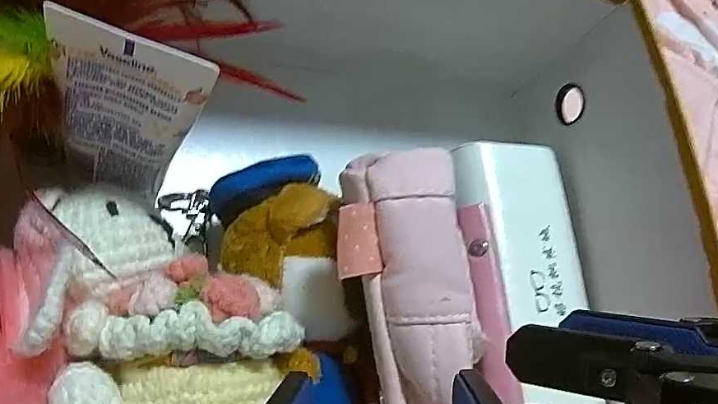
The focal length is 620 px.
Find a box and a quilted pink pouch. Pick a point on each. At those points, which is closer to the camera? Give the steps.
Box: pixel (419, 30), depth ≈ 30.2 cm
Quilted pink pouch: pixel (401, 242), depth ≈ 20.3 cm
Depths: 20.3 < 30.2
Answer: quilted pink pouch
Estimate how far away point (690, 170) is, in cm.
25.7
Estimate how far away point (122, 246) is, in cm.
18.8
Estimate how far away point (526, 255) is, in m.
0.304
